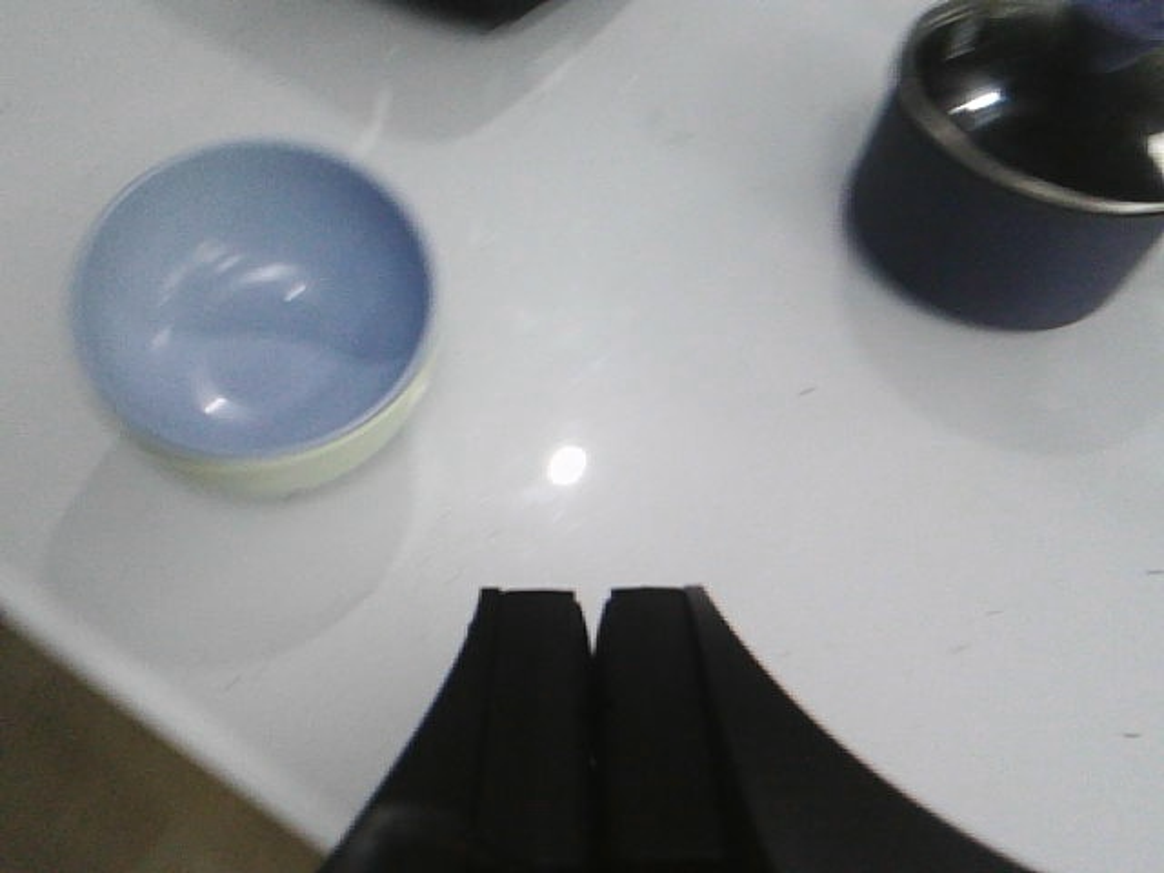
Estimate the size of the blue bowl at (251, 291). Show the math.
Physical size ≈ 14.2 cm
Opposite edges: (252, 142), (252, 488)
Size in the image = 488 - 142 = 346 px
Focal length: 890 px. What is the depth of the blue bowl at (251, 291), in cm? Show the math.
Depth = focal length × physical size / size in the image = 890 × 14.2 / 346 = 36.5 cm
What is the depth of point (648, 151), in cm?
54.1
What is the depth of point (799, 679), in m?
0.355
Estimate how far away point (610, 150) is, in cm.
53.9
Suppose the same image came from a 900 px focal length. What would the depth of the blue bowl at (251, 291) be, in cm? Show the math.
Depth = focal length × physical size / size in the image = 900 × 14.2 / 346 = 36.9 cm
